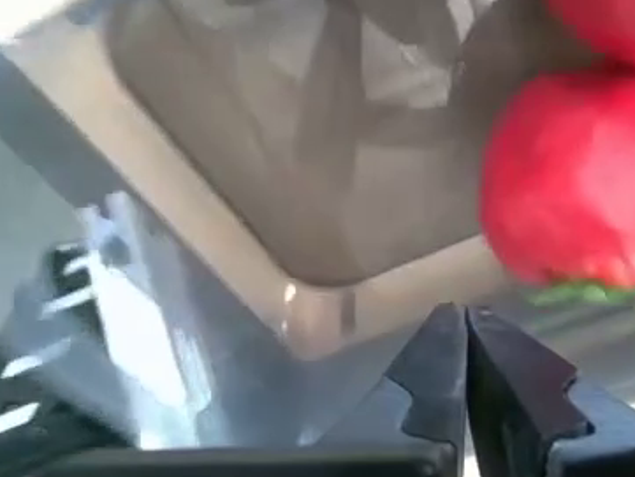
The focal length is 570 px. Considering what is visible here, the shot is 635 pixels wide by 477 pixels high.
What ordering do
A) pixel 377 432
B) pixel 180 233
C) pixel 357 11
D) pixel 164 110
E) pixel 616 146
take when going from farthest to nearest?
pixel 180 233
pixel 164 110
pixel 357 11
pixel 616 146
pixel 377 432

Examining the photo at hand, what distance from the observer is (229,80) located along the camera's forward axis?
173 millimetres

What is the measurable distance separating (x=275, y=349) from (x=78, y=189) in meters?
0.094

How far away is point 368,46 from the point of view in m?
0.163

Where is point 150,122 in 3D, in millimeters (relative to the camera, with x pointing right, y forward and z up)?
(-50, 184, 35)

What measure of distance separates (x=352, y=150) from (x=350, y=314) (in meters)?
0.075

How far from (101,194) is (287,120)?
0.223 ft

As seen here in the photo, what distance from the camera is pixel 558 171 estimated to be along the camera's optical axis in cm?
12.3

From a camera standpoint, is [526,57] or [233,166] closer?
[526,57]

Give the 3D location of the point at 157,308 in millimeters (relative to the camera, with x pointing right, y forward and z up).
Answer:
(-51, 200, -23)

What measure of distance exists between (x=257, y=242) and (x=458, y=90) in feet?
0.294

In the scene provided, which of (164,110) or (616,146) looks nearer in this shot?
(616,146)

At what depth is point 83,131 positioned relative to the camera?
18.9cm

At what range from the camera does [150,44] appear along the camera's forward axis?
0.169m

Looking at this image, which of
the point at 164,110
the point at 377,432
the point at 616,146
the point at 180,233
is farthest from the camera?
the point at 180,233

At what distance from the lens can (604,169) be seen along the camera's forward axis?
0.117 m

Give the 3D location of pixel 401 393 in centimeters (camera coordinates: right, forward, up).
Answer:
(1.0, 6.9, -1.9)

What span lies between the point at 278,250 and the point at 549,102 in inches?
4.54

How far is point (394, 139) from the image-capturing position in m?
0.181

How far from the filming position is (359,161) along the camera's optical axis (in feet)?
0.616

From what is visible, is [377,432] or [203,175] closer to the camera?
[377,432]

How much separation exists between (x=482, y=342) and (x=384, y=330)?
0.156 metres

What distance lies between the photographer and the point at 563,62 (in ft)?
0.524
